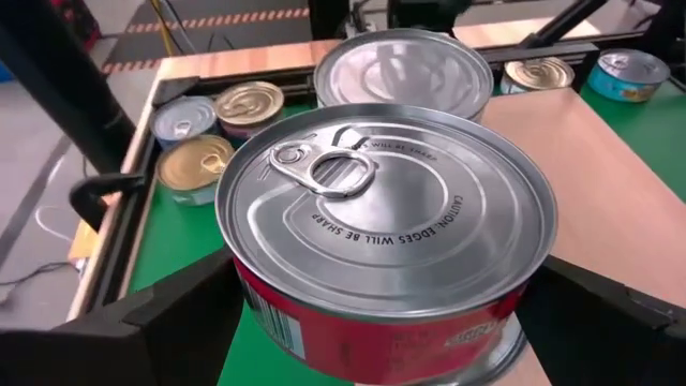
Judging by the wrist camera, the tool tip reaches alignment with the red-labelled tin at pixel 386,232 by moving up.
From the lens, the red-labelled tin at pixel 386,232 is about 3 inches away.
